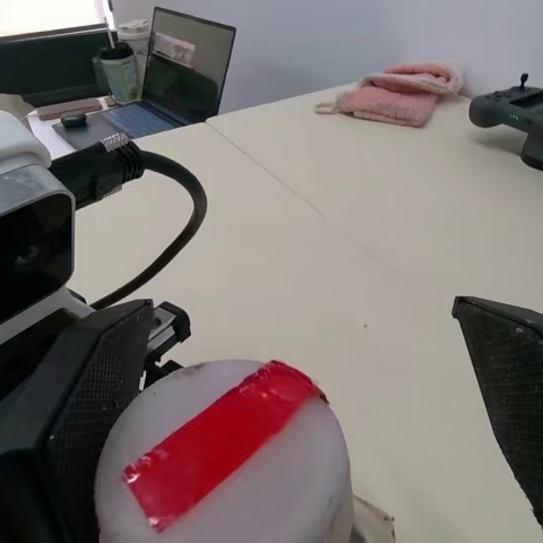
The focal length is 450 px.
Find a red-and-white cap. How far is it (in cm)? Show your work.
Pixel: (226, 464)
Edges: (103, 451), (346, 451)
Apparent span = 346 - 103 = 243 px
Actual span ≈ 3.9 cm
Depth = focal length × actual span / apparent span = 450 × 3.9 / 243 = 7.2 cm
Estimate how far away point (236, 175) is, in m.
0.53
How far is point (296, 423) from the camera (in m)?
0.07
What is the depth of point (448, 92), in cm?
67.2
